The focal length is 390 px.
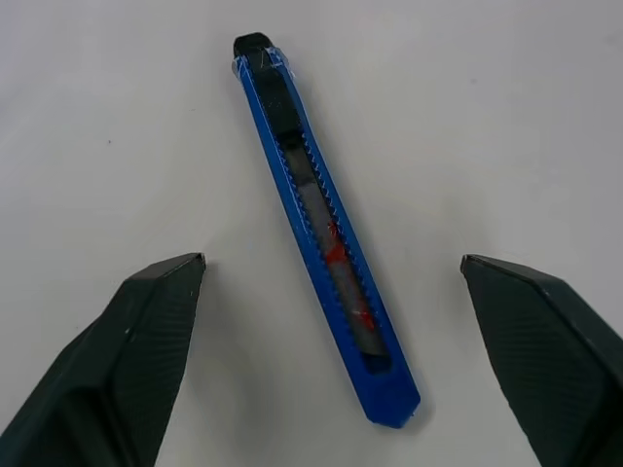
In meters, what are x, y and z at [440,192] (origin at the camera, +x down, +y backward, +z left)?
(-0.013, -0.117, -0.039)

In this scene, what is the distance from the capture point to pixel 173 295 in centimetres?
8.0

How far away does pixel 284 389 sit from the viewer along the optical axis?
102 mm

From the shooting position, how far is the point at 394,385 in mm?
97

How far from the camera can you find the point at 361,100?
0.124 meters

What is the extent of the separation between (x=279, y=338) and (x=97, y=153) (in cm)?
7.9

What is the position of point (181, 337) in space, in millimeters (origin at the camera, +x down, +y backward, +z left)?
(23, -84, 28)

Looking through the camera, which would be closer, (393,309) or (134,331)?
(134,331)

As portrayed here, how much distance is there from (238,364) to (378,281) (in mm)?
44

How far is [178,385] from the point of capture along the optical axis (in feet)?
0.274

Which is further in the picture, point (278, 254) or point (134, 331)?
point (278, 254)

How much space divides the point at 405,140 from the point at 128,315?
0.307 ft

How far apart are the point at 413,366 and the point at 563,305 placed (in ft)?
0.153

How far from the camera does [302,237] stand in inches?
4.16

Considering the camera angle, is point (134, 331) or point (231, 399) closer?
point (134, 331)

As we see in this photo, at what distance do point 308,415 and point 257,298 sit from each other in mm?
34

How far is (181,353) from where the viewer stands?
84 mm

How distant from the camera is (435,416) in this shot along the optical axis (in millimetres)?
99

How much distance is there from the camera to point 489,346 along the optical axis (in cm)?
8.7

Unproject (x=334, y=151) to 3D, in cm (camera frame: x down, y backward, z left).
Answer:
(-2.6, -12.0, -0.7)

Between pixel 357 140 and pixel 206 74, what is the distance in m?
0.054
